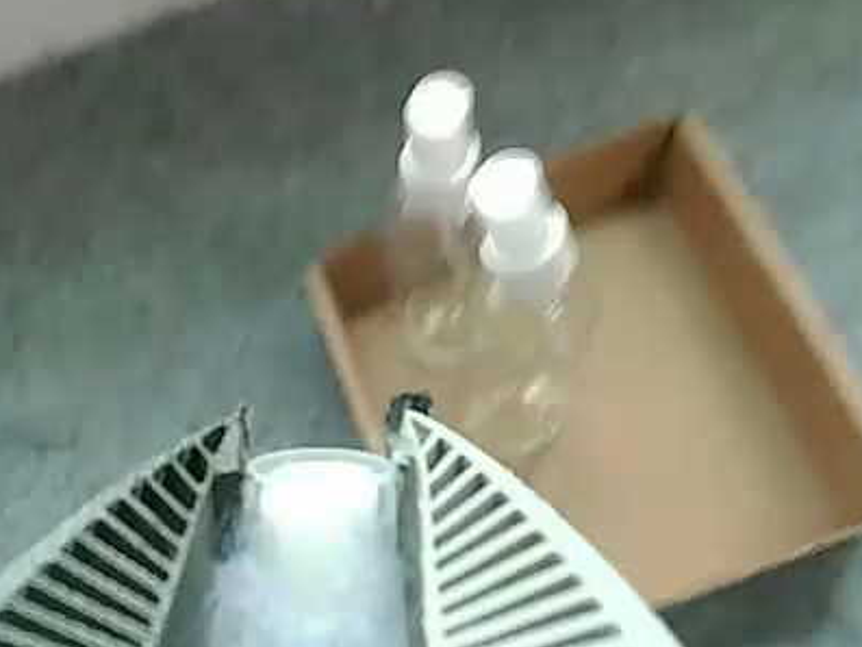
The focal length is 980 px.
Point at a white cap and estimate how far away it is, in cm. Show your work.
Position in the image: (511, 196)
Edges: (491, 159), (542, 247)
Size in pixels = sqrt((542 - 491)^2 + (247 - 159)^2) = 102 px
Real size: about 2.8 cm
Depth = focal length * real size / size in pixels = 980 * 2.8 / 102 = 26.9 cm
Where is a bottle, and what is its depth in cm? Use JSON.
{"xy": [433, 239], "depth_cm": 31.3}
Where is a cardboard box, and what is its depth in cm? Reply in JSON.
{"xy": [721, 450], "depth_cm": 35.9}
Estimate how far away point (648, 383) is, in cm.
37.4
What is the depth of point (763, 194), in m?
0.40
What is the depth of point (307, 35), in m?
0.47
